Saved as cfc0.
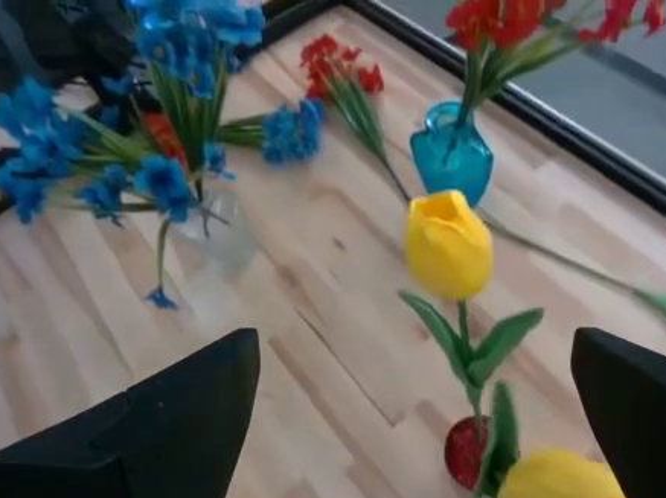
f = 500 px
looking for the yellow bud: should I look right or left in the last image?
right

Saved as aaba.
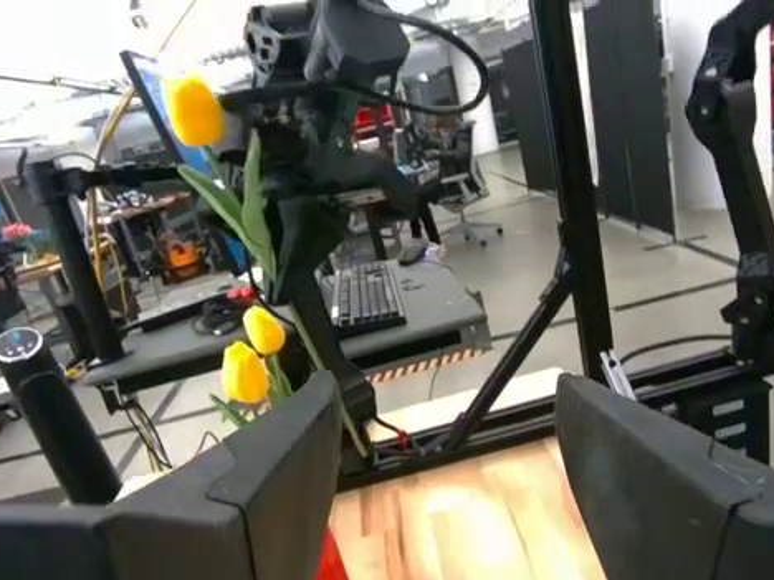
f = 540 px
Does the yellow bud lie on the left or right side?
left

